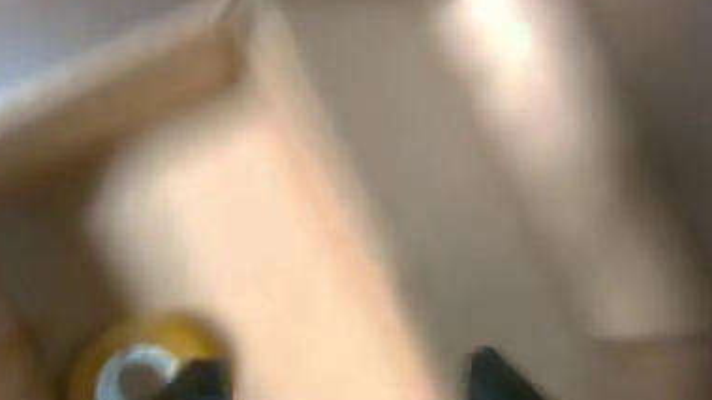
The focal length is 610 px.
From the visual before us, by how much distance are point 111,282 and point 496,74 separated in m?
0.203

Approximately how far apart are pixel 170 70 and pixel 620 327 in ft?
0.806

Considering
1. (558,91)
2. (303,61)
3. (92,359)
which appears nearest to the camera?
(303,61)

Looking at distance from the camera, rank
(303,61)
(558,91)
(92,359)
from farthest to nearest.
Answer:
1. (558,91)
2. (92,359)
3. (303,61)

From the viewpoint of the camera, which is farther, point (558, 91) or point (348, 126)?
point (558, 91)

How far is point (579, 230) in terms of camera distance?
0.304 m

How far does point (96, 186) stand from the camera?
0.264 metres

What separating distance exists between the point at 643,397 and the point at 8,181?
312mm

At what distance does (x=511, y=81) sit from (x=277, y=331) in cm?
16.3

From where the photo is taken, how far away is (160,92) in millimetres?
234

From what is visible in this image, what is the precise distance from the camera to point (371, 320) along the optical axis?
0.285 m

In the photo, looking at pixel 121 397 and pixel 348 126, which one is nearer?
pixel 348 126

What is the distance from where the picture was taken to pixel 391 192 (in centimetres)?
20.7

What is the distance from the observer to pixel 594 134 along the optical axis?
304 mm

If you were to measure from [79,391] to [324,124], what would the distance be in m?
0.162

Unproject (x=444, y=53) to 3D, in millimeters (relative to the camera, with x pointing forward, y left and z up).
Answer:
(292, -42, 71)

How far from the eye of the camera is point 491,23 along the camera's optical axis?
0.294 metres

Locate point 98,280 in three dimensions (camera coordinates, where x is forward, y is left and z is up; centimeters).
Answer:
(26.5, 11.2, -3.5)

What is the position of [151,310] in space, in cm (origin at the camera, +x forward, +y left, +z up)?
(26.9, 9.0, -4.9)

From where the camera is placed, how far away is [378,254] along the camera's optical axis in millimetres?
187

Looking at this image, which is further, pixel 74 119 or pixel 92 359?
pixel 92 359

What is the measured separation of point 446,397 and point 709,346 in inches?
7.71

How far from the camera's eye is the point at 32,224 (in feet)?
0.853
